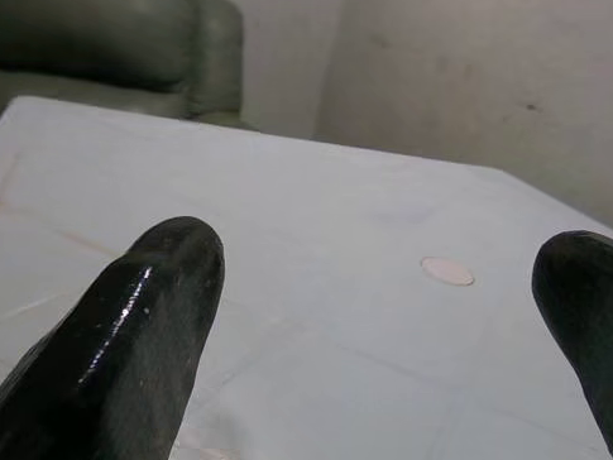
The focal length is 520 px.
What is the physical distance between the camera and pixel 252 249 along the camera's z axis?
1.402ft

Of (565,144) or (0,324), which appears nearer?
(0,324)

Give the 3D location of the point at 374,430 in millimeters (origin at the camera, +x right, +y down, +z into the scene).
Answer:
(37, 106, 274)

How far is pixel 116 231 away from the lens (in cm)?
40.6

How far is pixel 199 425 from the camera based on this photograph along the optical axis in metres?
0.26

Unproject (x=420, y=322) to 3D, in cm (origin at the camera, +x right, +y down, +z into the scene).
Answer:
(8.5, 6.9, 37.8)

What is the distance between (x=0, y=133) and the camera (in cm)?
54.9

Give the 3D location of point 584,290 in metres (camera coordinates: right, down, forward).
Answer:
(0.047, 0.010, 0.084)

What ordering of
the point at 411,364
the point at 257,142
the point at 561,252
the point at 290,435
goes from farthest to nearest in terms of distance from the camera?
the point at 257,142 > the point at 411,364 > the point at 290,435 > the point at 561,252

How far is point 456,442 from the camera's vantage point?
0.28 m

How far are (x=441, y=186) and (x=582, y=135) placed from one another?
30.5 centimetres

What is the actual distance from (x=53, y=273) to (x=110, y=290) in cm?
30.1

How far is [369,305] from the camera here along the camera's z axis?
386mm

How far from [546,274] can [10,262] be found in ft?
1.12

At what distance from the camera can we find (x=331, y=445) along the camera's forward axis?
26.0cm

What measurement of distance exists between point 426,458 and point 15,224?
32.1 cm

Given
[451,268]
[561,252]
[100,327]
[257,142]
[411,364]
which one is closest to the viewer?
[100,327]

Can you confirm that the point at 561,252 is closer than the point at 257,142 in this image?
Yes

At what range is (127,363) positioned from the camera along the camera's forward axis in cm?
6.4

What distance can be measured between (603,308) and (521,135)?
98.2 cm

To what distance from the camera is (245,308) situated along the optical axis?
34.9 cm

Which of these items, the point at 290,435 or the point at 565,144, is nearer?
the point at 290,435

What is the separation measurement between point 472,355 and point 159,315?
32.0cm
